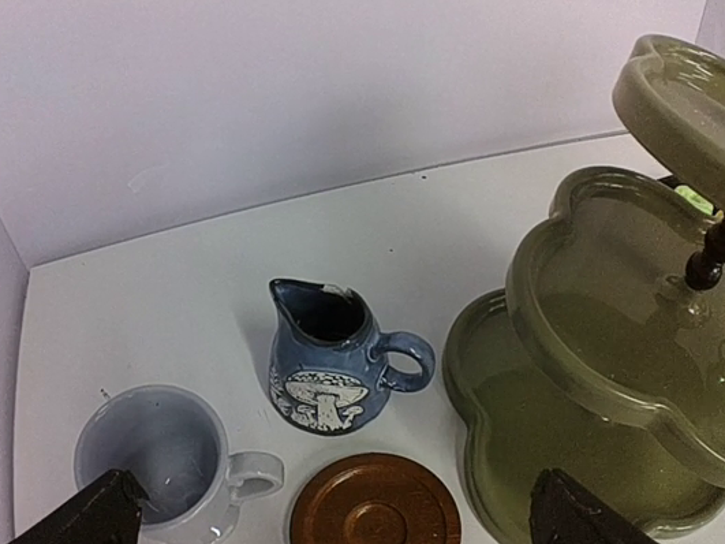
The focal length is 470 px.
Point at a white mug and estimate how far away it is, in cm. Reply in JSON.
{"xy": [160, 462], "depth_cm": 26.5}
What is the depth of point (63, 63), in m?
0.352
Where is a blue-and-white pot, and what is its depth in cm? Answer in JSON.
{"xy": [324, 373], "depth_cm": 29.1}
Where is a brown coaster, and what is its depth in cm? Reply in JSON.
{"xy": [374, 526], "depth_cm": 26.8}
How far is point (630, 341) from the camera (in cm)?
21.4
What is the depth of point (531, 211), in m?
0.518
